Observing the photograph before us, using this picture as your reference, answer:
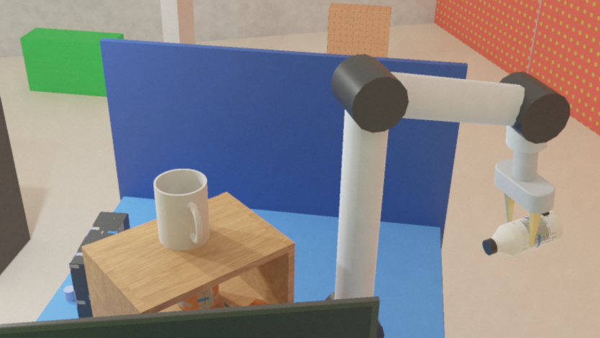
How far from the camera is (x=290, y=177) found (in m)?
1.750

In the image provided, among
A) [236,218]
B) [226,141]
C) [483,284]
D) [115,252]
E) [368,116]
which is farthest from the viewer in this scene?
[483,284]

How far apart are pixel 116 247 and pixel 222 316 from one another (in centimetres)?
36.4

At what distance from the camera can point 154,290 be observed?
1025 mm

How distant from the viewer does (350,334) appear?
33.65 inches

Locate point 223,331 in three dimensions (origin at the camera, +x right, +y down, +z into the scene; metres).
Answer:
(-0.090, 0.191, 0.825)

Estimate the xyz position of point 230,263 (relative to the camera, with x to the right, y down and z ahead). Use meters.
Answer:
(-0.108, 0.146, 1.083)

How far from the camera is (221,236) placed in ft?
3.756

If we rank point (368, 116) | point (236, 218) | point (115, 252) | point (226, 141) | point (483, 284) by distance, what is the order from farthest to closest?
point (483, 284) > point (226, 141) > point (236, 218) > point (115, 252) > point (368, 116)

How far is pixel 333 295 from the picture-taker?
1312 mm

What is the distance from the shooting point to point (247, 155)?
1.738m

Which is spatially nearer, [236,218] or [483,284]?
[236,218]

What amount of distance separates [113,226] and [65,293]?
0.828 ft

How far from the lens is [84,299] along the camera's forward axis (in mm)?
1271

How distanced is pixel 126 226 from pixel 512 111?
0.752m

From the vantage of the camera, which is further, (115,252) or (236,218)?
(236,218)

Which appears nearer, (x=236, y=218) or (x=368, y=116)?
(x=368, y=116)

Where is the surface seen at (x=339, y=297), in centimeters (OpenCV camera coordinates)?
(7.0, 22.9, 124.8)

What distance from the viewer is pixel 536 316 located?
240.2 centimetres

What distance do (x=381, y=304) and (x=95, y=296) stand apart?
626mm

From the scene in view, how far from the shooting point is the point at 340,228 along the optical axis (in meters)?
1.182

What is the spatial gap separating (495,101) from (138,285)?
2.040 ft

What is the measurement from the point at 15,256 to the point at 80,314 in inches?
59.10
